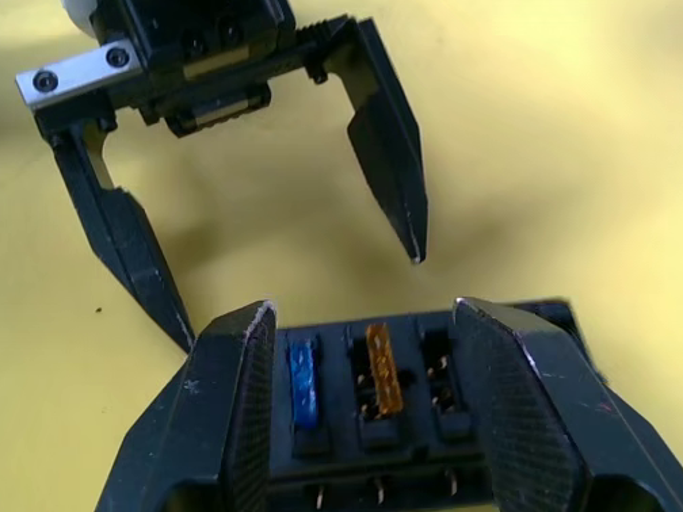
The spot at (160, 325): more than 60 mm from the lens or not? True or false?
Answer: true
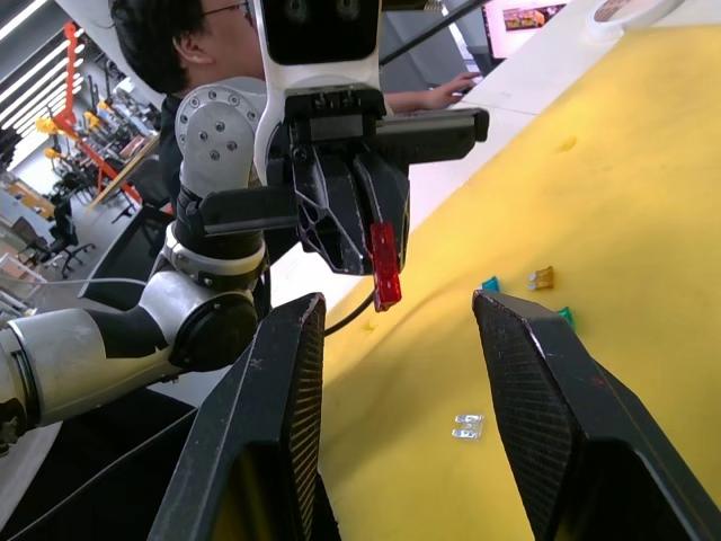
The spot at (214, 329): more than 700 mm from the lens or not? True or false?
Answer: false
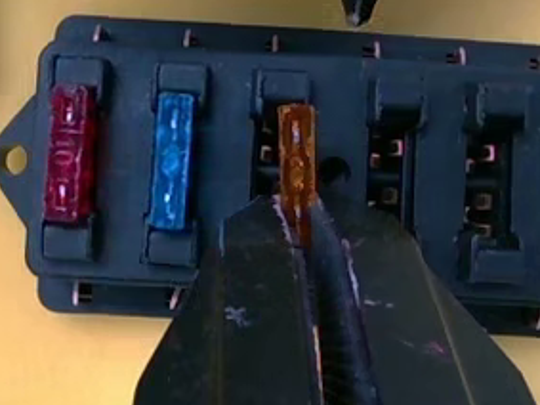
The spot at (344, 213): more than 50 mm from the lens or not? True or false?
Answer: true
